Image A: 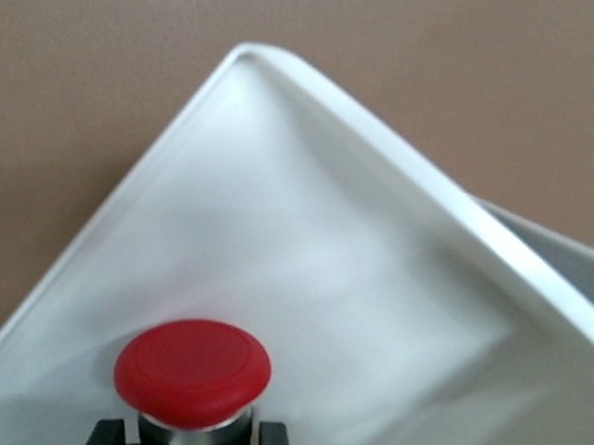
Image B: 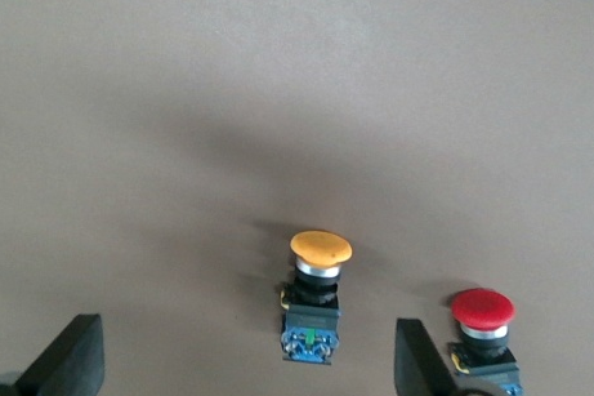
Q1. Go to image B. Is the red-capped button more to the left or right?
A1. right

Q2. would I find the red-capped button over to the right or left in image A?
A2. left

